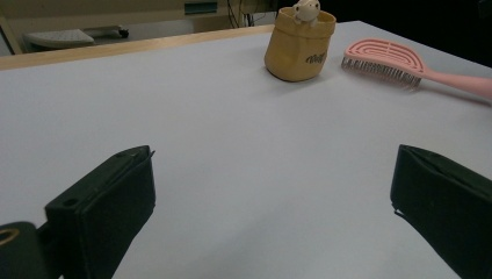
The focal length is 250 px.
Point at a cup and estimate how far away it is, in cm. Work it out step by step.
Pixel: (298, 49)
Edges: (272, 32), (327, 48)
Size in pixels = sqrt((327 - 272)**2 + (48 - 32)**2) = 57 px
Actual size ~ 7.4 cm
Depth = focal length * actual size / size in pixels = 250 * 7.4 / 57 = 32.5 cm
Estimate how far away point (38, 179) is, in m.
0.180
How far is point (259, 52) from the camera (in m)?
0.410
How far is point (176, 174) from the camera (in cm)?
19.8
